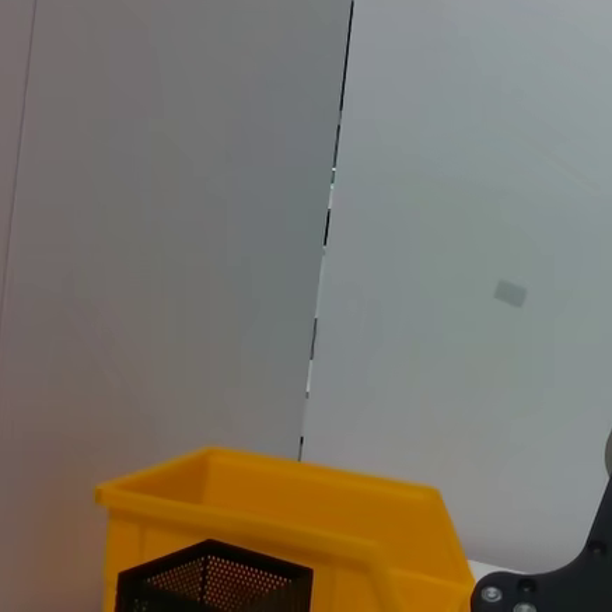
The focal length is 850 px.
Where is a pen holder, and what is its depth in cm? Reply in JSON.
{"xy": [213, 583], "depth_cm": 47.5}
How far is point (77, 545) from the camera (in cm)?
59.1
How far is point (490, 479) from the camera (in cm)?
83.8
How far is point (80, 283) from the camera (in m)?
0.565
